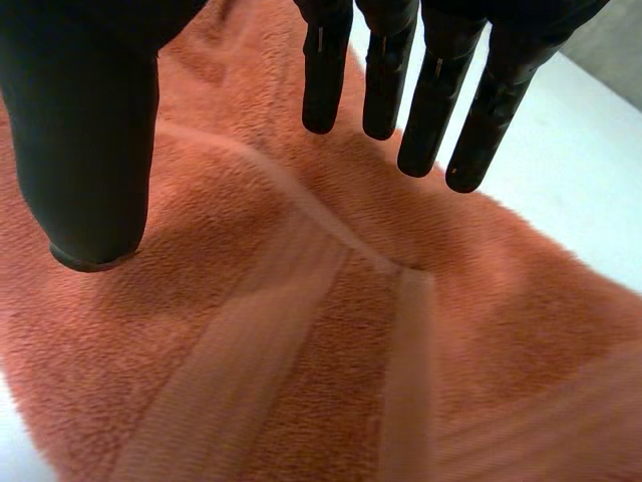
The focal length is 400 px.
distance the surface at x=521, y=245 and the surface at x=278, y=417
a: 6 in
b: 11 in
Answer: a
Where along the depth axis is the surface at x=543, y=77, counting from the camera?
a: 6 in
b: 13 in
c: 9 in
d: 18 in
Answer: d
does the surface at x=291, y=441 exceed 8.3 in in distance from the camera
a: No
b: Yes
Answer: a
